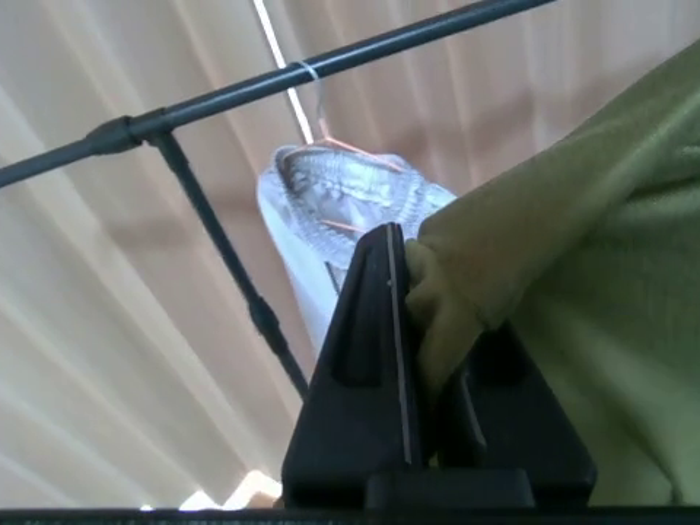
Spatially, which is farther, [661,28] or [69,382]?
[69,382]

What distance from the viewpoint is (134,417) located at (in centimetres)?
110.9

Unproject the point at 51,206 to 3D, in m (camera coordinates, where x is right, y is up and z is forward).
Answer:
(-0.483, 0.091, 0.794)

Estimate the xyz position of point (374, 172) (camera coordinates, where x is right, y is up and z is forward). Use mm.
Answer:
(26, 96, 507)

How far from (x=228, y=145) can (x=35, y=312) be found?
0.50m

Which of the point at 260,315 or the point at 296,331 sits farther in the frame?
the point at 296,331

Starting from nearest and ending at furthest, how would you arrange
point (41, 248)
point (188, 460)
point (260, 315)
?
point (260, 315), point (41, 248), point (188, 460)

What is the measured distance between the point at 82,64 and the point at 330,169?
0.39m

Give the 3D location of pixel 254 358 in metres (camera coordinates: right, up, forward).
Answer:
(-0.205, -0.205, 1.038)

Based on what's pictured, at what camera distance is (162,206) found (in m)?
0.81

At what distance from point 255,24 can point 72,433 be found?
996 mm

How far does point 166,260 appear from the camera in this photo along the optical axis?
34.27 inches

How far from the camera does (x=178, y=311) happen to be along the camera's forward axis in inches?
37.13

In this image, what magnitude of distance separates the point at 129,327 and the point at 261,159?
45.3 centimetres

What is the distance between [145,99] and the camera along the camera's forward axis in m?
0.70

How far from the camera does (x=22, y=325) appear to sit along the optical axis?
92.5cm

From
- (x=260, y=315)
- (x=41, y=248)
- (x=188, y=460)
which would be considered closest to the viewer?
(x=260, y=315)

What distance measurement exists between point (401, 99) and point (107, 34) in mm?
420

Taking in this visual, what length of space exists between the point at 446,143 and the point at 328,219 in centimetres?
29.6

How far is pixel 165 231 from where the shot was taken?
0.83 metres

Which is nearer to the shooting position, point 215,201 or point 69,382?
point 215,201

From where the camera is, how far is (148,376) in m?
1.04

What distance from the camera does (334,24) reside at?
67.8 cm
